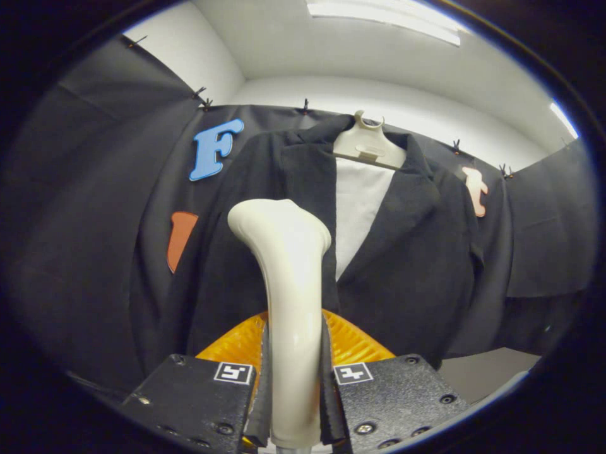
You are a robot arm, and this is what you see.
Please report the distance between the lens and the point at x=401, y=244. (in cm) A rough figure will do. Reply in plain English.
=> 21 centimetres, roughly.
Quick check: how far is the black suit jacket at x=408, y=265 from the garment steamer at x=288, y=302 (cm)? A rough figure will do. Reply in plain English.
=> Approximately 16 centimetres.
Find the distance between the point at x=143, y=274 and the camera. (in cm) A rough figure will do. Reply in plain English.
=> 66 centimetres or so.
Which has the larger depth value, the garment steamer at x=288, y=302 or the black suit jacket at x=408, y=265? Reply in plain English.
=> The black suit jacket, it's more distant.
For this image, determine the depth of the white shirt at x=360, y=208. (in cm) A rough figure will do. Reply in plain English.
=> I'd estimate 24 centimetres.
Which would the camera see as farther away: the point at x=417, y=149 or the point at x=415, y=282? Reply in plain English.
=> The point at x=417, y=149 is further.
How far into the scene is the point at x=366, y=212, counting from the camera (cm)? A rough figure will do. Reply in plain English.
=> Roughly 24 centimetres.
